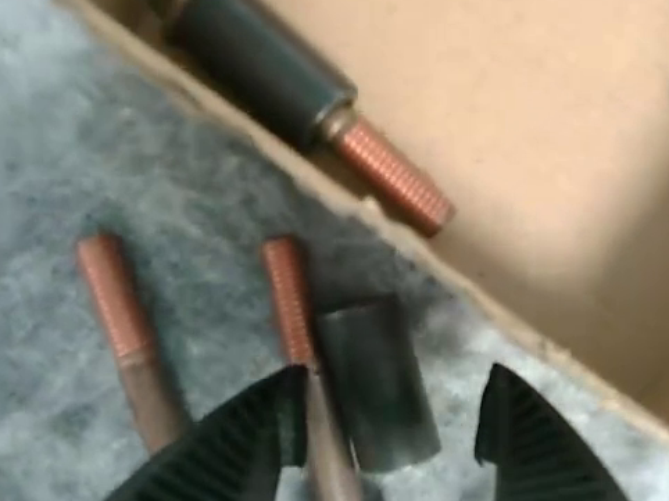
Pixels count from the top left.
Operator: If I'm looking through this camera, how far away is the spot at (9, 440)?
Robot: around 14.6 cm
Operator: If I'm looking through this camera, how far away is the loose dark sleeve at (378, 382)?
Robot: around 13.3 cm
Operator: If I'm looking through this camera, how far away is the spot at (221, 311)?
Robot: around 14.6 cm
